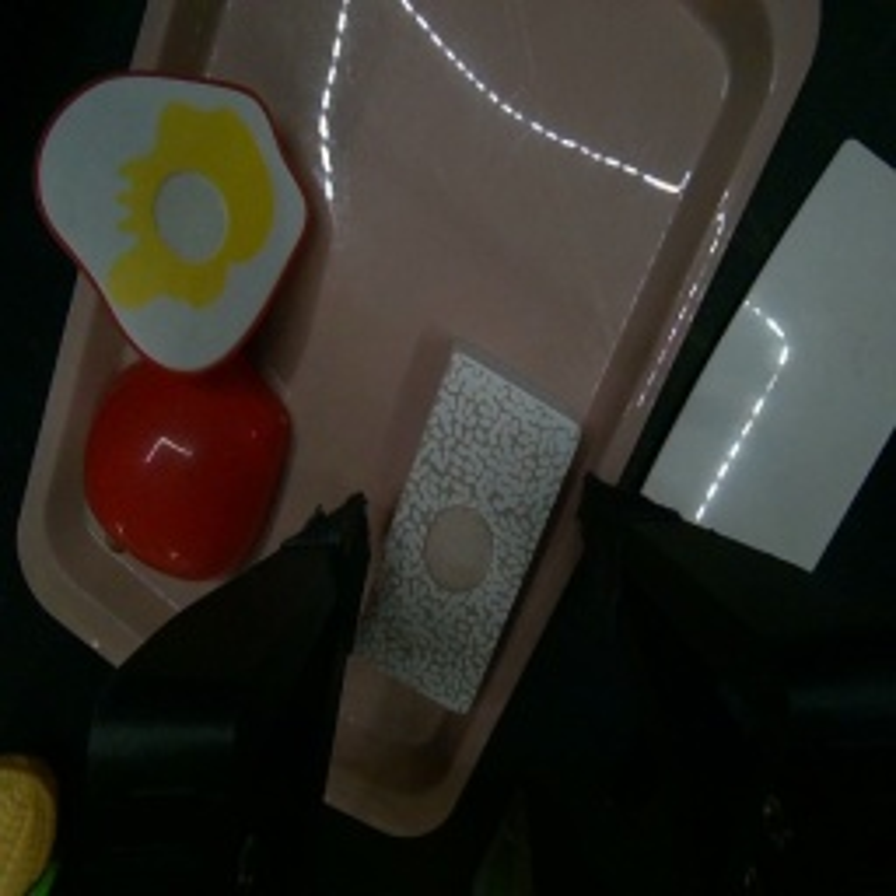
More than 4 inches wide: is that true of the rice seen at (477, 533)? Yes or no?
no
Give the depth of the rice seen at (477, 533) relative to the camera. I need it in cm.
approximately 15.7 centimetres
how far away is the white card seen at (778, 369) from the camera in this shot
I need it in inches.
approximately 6.5 inches
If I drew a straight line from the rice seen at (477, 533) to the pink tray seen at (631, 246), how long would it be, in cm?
approximately 7.8 centimetres
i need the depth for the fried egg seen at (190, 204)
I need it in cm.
approximately 14.5 centimetres
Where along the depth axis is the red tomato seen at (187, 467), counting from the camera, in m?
approximately 0.155 metres
